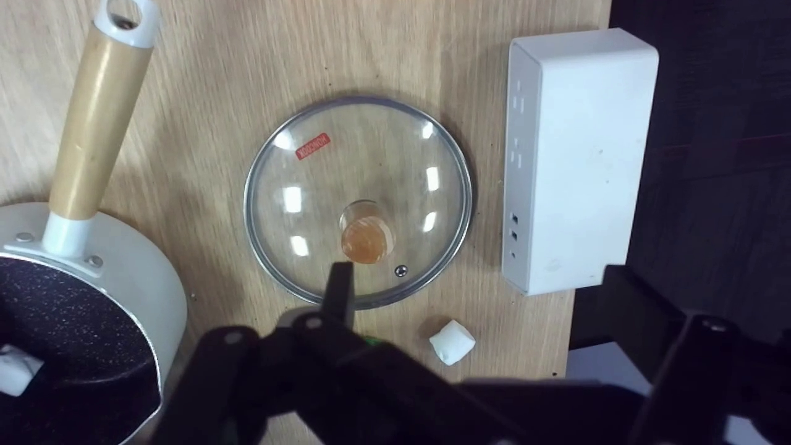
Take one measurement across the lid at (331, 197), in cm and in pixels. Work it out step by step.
Real size: about 17.0 cm
Opposite edges: (246, 185), (470, 218)
Size in the image = sqrt((470 - 246)^2 + (218 - 185)^2) = 226 px
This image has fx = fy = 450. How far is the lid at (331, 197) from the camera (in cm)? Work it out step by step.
Depth = focal length * real size / size in the image = 450 * 17.0 / 226 = 33.8 cm
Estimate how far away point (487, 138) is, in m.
0.34
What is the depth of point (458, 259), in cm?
37.6
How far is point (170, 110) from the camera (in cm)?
30.4
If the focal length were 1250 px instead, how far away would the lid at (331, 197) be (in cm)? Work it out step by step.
Depth = focal length * real size / size in the image = 1250 * 17.0 / 226 = 94.0 cm
